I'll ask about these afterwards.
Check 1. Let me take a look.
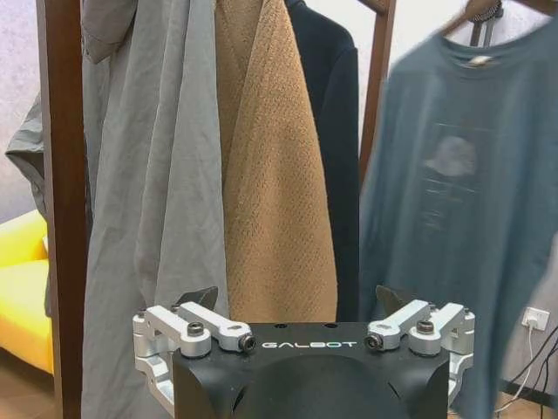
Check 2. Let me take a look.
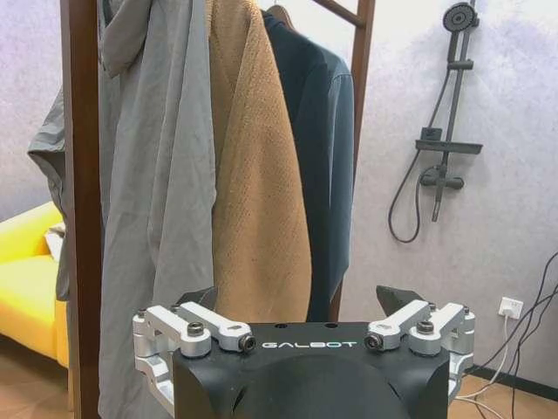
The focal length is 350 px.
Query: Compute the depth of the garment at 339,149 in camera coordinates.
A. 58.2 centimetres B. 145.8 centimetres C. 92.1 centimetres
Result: A
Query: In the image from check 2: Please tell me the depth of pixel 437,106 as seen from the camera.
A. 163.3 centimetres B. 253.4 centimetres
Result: A
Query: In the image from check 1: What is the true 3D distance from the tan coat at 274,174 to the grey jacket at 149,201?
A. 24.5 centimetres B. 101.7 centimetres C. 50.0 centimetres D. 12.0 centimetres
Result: D
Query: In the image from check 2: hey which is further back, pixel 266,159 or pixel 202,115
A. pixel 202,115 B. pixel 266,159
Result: B
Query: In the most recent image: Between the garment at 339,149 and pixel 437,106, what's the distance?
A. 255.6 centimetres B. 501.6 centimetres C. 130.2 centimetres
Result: C
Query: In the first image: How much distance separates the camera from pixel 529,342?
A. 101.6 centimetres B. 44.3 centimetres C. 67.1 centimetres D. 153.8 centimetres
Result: D
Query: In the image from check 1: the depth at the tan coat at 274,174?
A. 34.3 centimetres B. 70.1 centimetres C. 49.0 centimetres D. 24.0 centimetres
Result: A
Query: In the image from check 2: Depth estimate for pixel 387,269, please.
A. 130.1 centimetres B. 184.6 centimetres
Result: B
